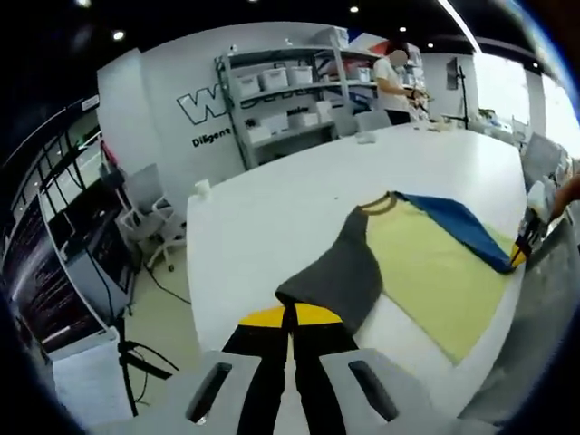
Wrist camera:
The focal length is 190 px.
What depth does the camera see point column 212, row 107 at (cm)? about 207.0 cm
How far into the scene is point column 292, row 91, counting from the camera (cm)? about 248.9 cm
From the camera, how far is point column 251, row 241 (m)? about 0.501 m
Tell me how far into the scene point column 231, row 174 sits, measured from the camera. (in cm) about 254.5 cm
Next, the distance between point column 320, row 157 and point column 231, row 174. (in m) about 1.897 m
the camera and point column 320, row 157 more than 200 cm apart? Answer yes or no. no
